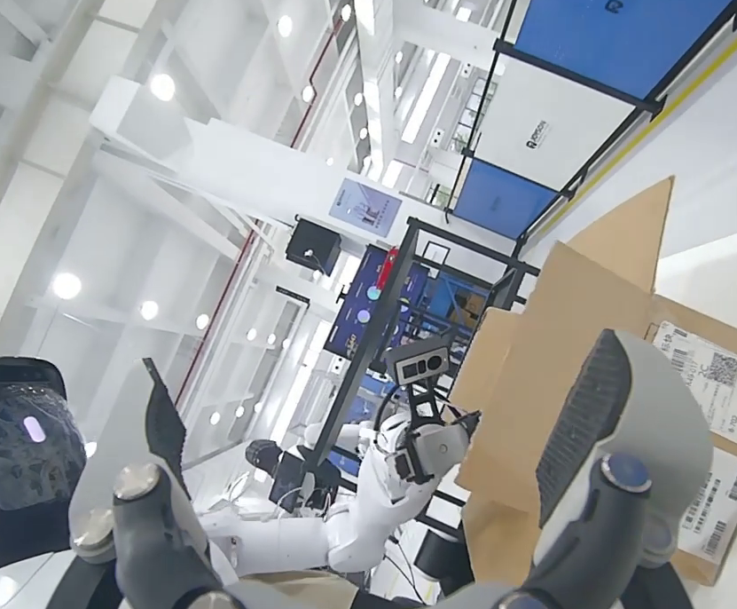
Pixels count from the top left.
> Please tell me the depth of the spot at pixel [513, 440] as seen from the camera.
About 39.8 cm
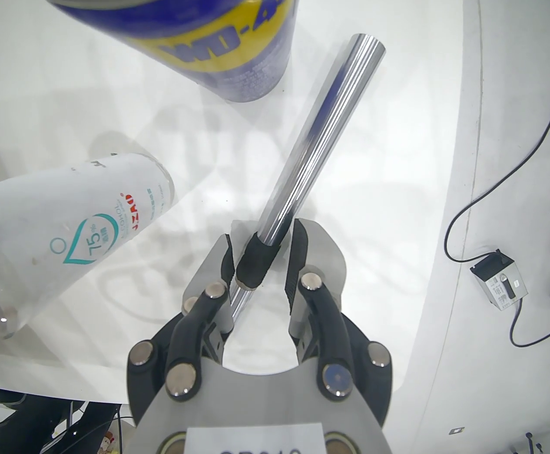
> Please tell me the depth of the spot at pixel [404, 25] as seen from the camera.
About 8.6 cm
